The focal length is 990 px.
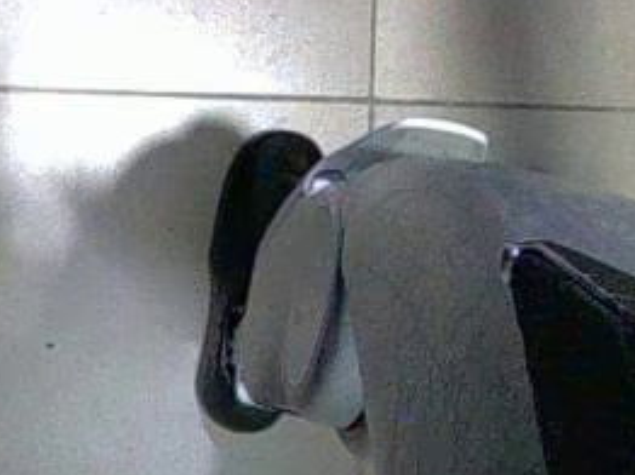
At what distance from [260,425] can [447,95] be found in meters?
0.239

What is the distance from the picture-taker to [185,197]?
62.1cm

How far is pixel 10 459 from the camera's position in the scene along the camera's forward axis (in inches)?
24.16

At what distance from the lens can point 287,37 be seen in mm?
621

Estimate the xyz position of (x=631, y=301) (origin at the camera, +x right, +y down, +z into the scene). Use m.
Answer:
(0.029, 0.006, 0.098)

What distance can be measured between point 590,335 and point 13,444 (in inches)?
22.42

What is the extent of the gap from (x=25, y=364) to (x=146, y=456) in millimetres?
97

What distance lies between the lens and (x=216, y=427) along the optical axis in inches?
25.38

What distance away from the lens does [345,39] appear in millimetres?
630

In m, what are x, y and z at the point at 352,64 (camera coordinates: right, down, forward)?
(0.021, -0.110, 0.634)

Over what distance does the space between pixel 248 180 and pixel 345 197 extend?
303mm

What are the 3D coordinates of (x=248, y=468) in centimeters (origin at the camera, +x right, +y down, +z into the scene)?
(-4.6, 14.8, 65.3)

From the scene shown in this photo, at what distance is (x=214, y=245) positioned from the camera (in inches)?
24.49

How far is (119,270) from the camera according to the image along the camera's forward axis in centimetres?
61.7

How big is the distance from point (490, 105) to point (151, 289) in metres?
0.248

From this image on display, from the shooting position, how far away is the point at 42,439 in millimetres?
618

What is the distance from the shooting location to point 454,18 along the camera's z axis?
645 millimetres

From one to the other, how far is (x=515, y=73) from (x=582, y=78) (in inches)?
1.82
